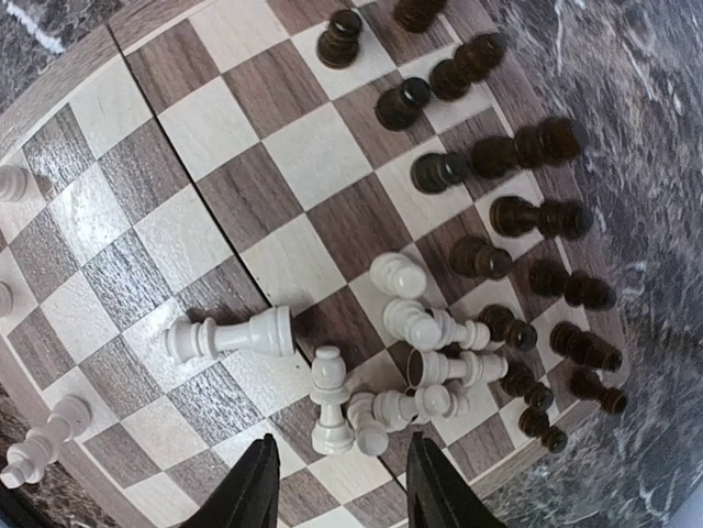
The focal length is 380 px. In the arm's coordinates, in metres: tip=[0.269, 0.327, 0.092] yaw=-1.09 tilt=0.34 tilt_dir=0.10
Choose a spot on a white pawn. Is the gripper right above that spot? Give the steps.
White pawn: pixel (333, 435)
Where the gripper would land: (329, 395)
Error right in the image ~ 0.002 m
Error up in the image ~ -0.017 m
Image right, in the arm's axes = (cos(yaw), sin(yaw)) = (cos(-1.09), sin(-1.09)) = (0.462, -0.887)
Image up, in the arm's axes = (-sin(yaw), cos(yaw)) = (0.887, 0.462)
Move = error right * image right + error up * image up = 0.002 * (0.462, -0.887) + (-0.017) * (0.887, 0.462) = (-0.014, -0.010) m
New position = tip + move = (0.269, 0.327) + (-0.014, -0.010) = (0.255, 0.317) m
Distance to move = sqrt((-0.014)**2 + (-0.010)**2) = 0.017 m
Lined up (within 0.02 m)? 0.017 < 0.02, so yes
